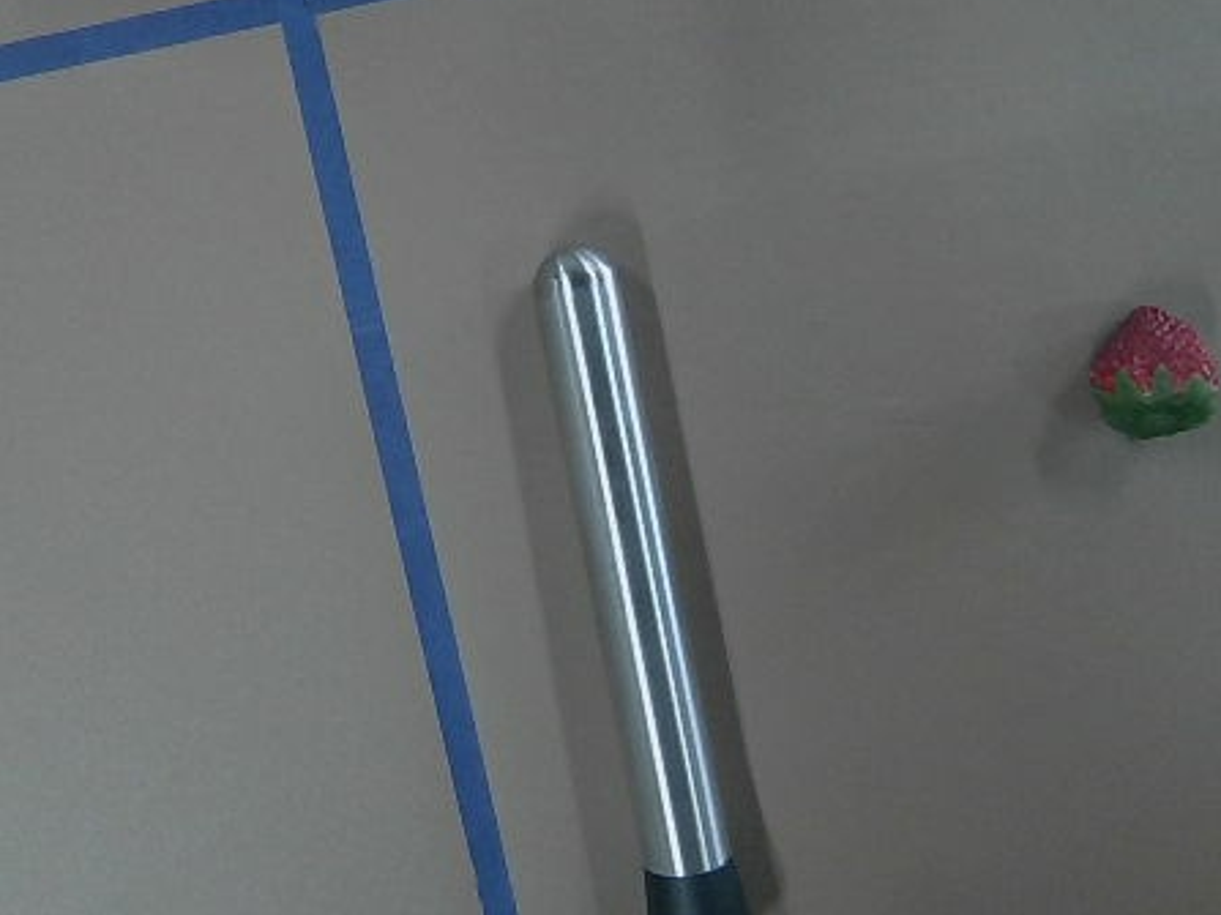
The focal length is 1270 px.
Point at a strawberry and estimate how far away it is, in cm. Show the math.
Pixel: (1154, 372)
Opposite edges: (1125, 320), (1180, 430)
Apparent size = √((1180 - 1125)² + (430 - 320)²) = 123 px
Physical size ≈ 3.4 cm
Depth = focal length × physical size / apparent size = 1270 × 3.4 / 123 = 35.1 cm
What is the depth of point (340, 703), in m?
0.36
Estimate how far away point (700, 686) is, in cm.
35.5
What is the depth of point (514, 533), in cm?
36.2
